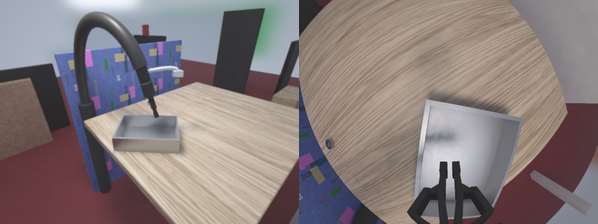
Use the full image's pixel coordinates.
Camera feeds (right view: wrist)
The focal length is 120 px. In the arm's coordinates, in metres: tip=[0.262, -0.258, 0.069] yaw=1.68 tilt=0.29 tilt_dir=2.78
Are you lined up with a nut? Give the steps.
Nut: pixel (331, 143)
Where the gripper would land: (444, 147)
Error right in the image ≈ -0.282 m
Error up in the image ≈ 0.005 m
Image right, in the arm's axes = (cos(yaw), sin(yaw)) = (cos(1.68), sin(1.68)) = (-0.109, 0.994)
Image up, in the arm's axes = (-sin(yaw), cos(yaw)) = (-0.994, -0.109)
Move = error right * image right + error up * image up = -0.282 * (-0.109, 0.994) + 0.005 * (-0.994, -0.109) = (0.026, -0.281) m
New position = tip + move = (0.262, -0.258) + (0.026, -0.281) = (0.288, -0.539) m
Distance to move = sqrt(0.026^2 + (-0.281)^2) = 0.282 m
Lined up (within 0.02 m)? 0.282 >= 0.02, so no
